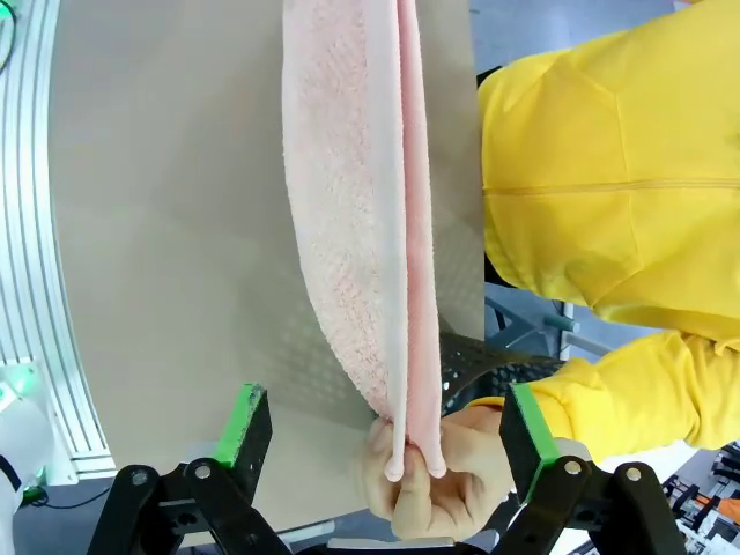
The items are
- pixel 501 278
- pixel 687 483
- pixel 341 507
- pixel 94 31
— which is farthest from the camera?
pixel 687 483

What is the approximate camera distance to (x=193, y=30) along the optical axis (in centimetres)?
42.3

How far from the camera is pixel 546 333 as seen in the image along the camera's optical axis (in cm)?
197.9

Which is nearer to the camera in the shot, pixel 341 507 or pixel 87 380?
pixel 87 380

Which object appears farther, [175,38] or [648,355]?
[175,38]

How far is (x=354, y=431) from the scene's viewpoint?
2.004 feet

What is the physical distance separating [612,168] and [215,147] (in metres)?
0.47

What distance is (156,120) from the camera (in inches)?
17.02

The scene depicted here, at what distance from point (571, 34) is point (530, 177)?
1813 mm

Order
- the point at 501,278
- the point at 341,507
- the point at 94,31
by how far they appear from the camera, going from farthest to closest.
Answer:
the point at 501,278 > the point at 341,507 > the point at 94,31

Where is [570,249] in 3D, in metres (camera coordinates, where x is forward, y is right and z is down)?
(0.510, 0.263, -0.049)

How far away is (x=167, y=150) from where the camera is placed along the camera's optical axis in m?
0.45

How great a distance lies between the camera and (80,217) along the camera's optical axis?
417mm

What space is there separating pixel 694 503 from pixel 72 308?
4277 mm

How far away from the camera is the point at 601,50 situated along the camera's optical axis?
407mm

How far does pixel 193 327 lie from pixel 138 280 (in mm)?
93

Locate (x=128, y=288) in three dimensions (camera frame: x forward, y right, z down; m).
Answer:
(0.456, -0.299, 0.003)

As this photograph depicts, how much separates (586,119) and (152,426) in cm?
68.8

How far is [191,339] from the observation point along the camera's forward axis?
1.633 feet

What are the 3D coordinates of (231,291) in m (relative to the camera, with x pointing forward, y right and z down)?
(0.508, -0.176, 0.008)

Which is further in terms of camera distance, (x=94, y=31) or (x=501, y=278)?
(x=501, y=278)

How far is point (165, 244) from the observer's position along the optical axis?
0.47 meters

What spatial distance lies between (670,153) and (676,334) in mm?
200
